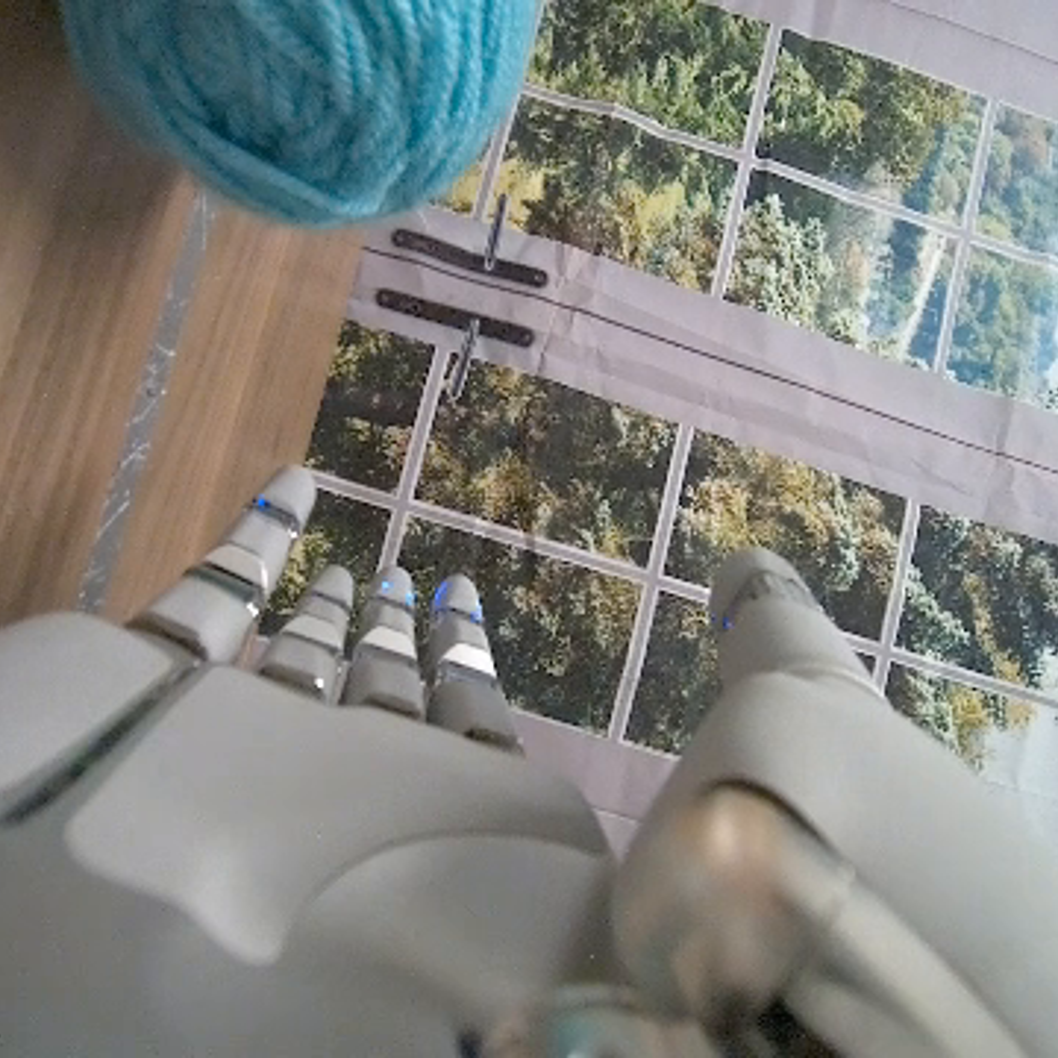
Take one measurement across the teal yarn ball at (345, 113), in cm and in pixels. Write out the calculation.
Real span ≈ 8.7 cm
Opposite edges: (107, 113), (506, 113)
Apparent span = 506 - 107 = 399 px
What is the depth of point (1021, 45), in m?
0.563
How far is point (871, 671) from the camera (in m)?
0.515
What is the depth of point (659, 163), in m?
0.529
